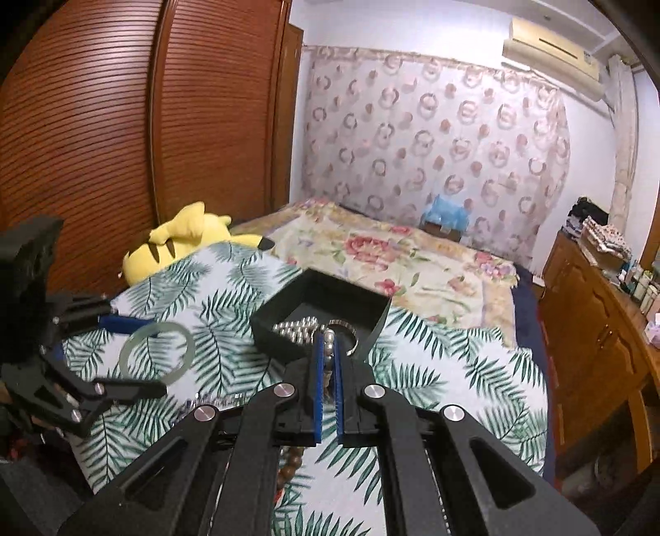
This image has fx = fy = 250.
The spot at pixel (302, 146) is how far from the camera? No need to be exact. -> roughly 220 cm
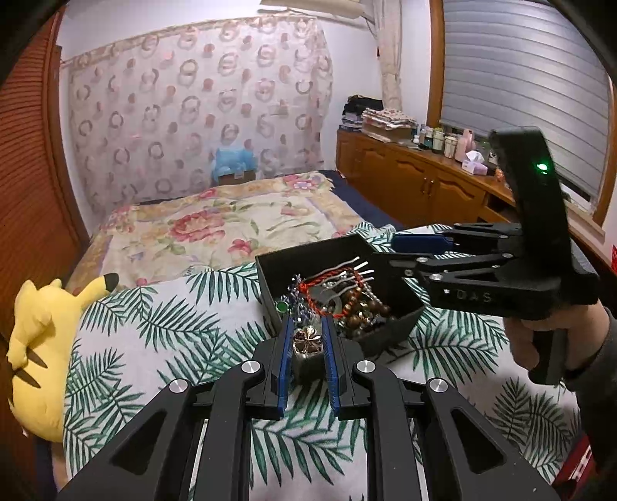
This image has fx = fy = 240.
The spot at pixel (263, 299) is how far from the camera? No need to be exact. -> roughly 26 cm
